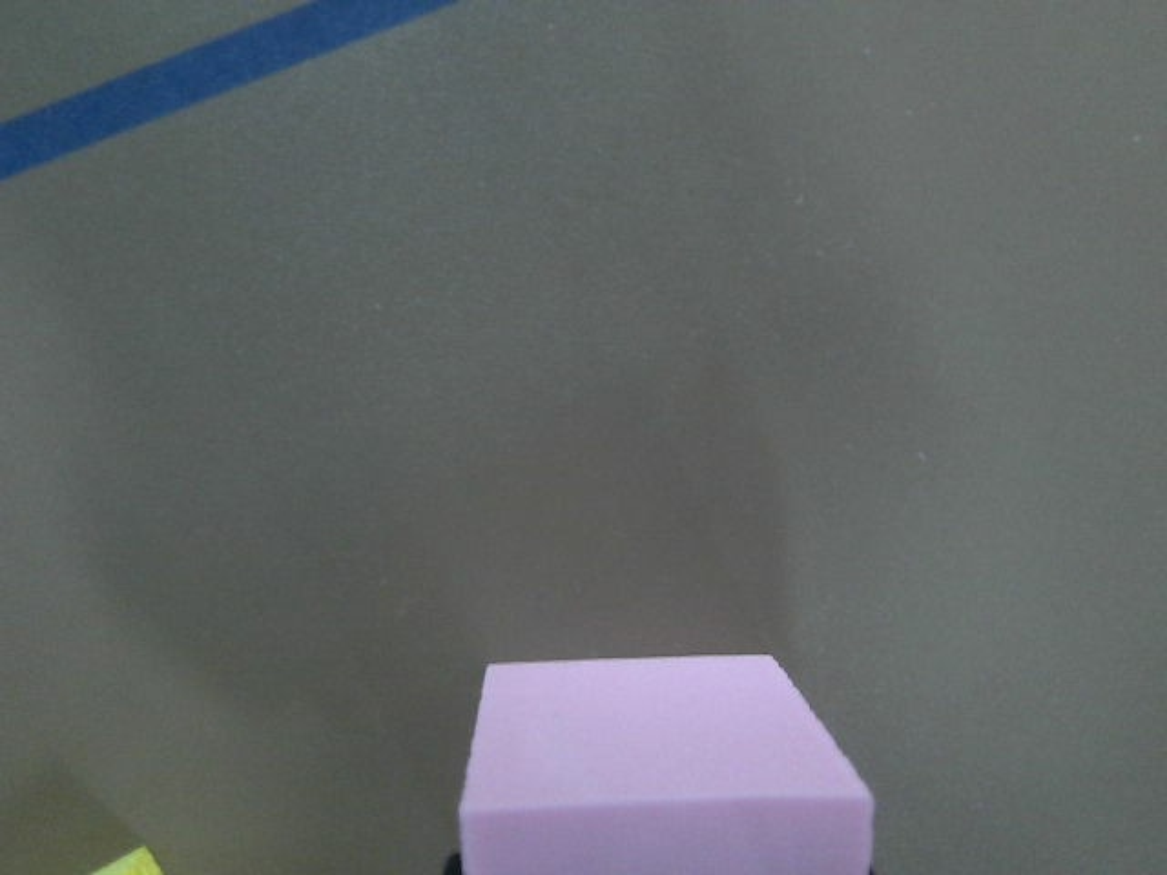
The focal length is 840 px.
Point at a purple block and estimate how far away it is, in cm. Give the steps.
Location: (690, 764)
Edges: (469, 765), (850, 765)
Size in the image = 850 − 469 = 381 px
Actual size ≈ 5.6 cm
Distance = focal length × actual size ÷ size in the image = 840 × 5.6 ÷ 381 = 12.3 cm
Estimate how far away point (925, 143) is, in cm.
18.0
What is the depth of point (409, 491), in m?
0.182
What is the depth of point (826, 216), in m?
0.181
